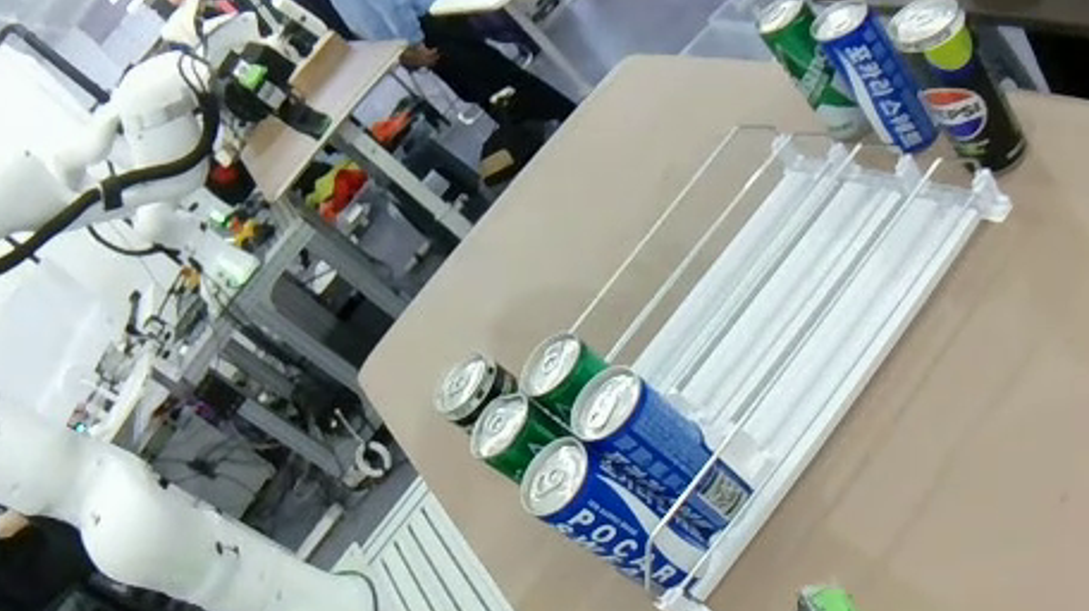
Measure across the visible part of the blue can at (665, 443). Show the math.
Actual size ≈ 5.6 cm
Endpoints: (629, 487), (687, 418)
Size in the image = sqrt((687 - 629)^2 + (487 - 418)^2) = 90 px
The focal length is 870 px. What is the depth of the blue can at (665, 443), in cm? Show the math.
Distance from the camera = focal length * actual size / size in the image = 870 * 5.6 / 90 = 54.1 cm
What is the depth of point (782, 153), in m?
0.76
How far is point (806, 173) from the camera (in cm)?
74.5
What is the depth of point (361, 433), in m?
2.82
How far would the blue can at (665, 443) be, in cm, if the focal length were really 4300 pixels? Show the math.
Distance from the camera = focal length * actual size / size in the image = 4300 * 5.6 / 90 = 267.6 cm
